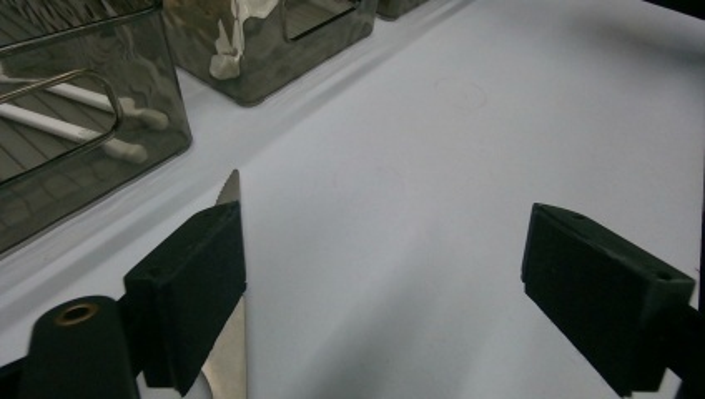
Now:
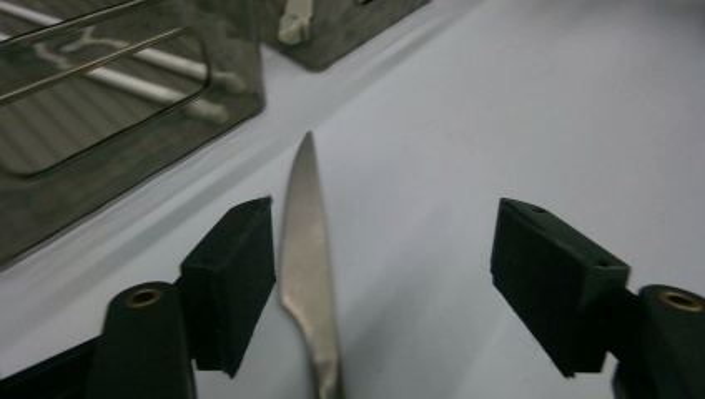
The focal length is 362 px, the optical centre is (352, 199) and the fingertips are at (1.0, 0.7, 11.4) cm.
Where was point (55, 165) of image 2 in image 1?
out of view
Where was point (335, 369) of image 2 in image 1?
out of view
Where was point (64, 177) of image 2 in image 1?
out of view
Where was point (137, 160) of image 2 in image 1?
[41, 205]
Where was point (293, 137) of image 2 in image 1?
[220, 174]
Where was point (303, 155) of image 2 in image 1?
[228, 193]
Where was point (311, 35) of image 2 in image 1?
[241, 71]
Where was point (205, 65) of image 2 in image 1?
[113, 105]
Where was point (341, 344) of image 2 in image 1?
out of view
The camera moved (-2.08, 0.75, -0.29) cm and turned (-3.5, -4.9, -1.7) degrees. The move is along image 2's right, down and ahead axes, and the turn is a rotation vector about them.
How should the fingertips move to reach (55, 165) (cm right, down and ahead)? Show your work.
Match in image 1: out of view, so can't triangulate
Depth by eye ≈ 13.7 cm
Right of the camera ≈ -11.4 cm
Down from the camera ≈ -1.3 cm
Offset = (right, down, depth) - fingertips = (-11.4, -1.3, 13.7) - (1.0, 0.7, 11.4) = (-12.4, -2.0, 2.3) cm
Is that point where the fingertips would close? no
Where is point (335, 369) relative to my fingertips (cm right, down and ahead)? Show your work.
Match in image 1: out of view, so can't triangulate
Depth by eye ≈ 13.4 cm
Right of the camera = (x - centre x) * depth / focal length = (335 - 352) * 13.4 / 362 = -0.6 cm
Down from the camera = (y - centre y) * depth / focal length = (369 - 199) * 13.4 / 362 = 6.3 cm
Offset = (right, down, depth) - fingertips = (-0.6, 6.3, 13.4) - (1.0, 0.7, 11.4) = (-1.6, 5.6, 2.0) cm
Is that point where the fingertips would close? no
